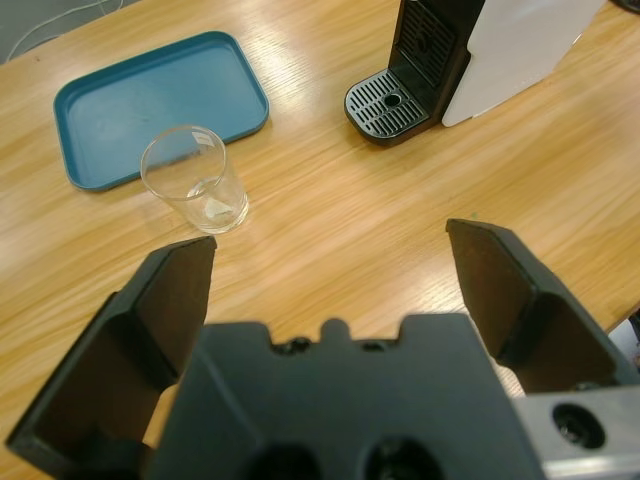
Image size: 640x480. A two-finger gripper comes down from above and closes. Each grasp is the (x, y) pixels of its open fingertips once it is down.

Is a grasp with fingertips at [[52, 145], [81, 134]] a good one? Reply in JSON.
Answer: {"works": true}

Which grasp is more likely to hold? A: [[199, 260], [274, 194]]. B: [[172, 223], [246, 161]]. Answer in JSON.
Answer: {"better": "B", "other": "misses"}

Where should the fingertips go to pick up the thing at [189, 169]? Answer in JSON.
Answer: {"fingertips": [[147, 197], [233, 147]]}

